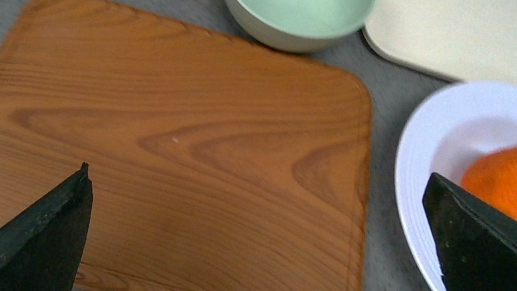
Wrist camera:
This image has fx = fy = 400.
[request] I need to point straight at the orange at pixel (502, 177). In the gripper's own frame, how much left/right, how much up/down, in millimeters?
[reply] Shift 189 mm right and 111 mm down.
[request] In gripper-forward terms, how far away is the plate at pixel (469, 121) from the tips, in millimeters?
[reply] Something like 206 mm.
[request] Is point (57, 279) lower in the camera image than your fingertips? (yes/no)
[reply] Yes.
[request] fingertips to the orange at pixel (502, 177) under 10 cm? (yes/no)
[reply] no
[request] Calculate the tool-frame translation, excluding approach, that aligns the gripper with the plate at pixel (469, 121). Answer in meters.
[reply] It's 0.201 m right and 0.106 m down.
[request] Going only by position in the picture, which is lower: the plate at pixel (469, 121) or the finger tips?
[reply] In the picture, the finger tips appear lower than the plate at pixel (469, 121).
